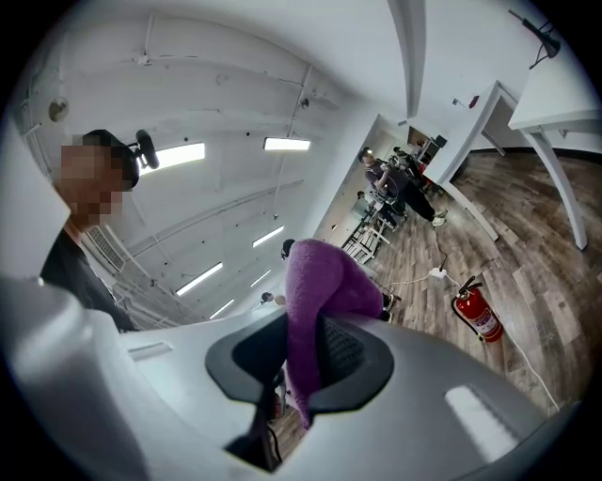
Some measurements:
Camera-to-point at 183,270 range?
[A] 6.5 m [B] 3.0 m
B

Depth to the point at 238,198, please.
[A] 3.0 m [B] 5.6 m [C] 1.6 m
A

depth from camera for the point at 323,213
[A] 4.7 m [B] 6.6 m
A

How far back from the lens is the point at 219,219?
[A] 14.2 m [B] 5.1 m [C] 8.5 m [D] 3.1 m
D

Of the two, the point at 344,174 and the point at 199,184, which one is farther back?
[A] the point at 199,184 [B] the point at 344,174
B

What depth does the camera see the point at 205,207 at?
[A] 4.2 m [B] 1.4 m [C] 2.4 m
C

